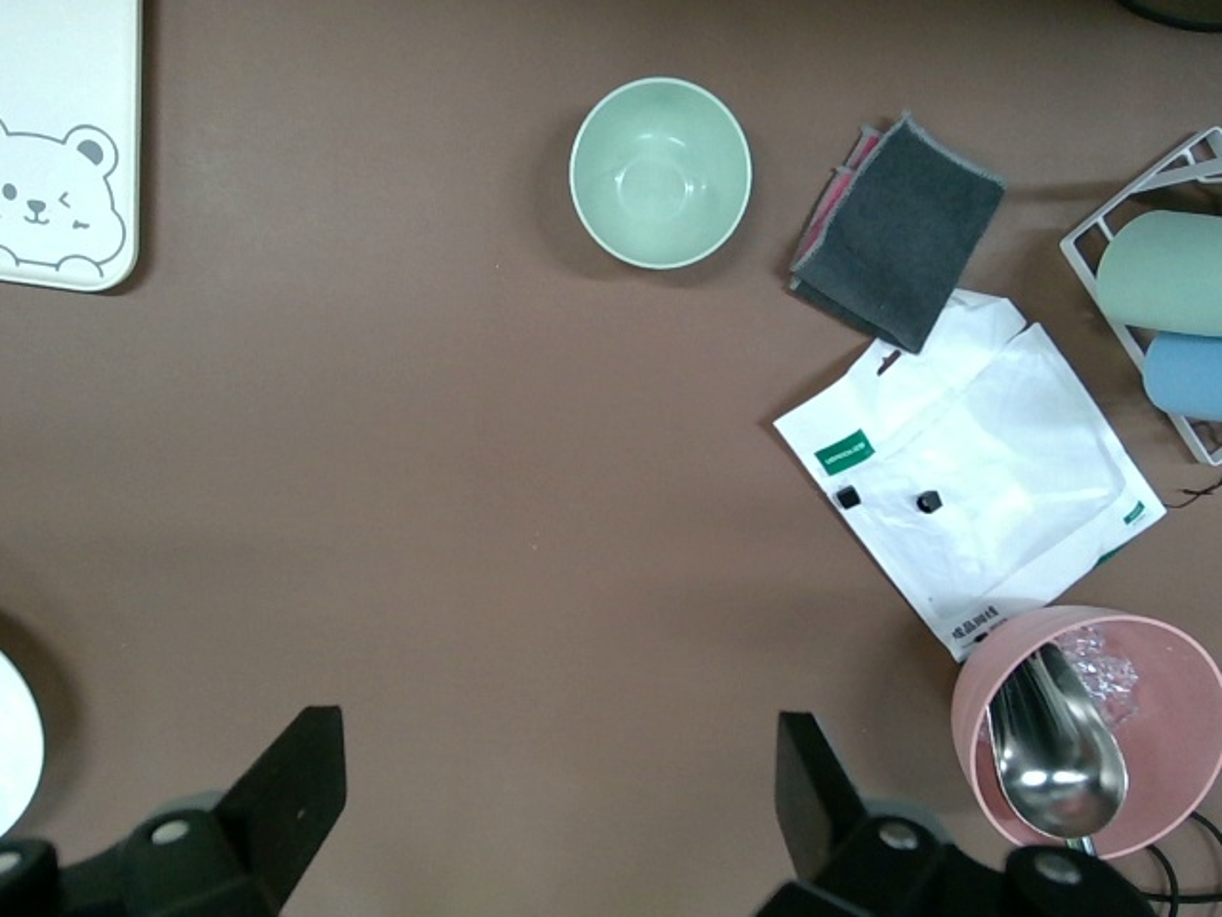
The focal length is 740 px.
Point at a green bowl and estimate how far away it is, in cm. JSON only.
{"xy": [659, 167], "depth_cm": 52.2}
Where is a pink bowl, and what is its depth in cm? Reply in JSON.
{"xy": [1169, 740], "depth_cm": 58.1}
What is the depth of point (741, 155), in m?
0.483
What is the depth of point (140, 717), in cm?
58.4
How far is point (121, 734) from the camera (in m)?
0.586
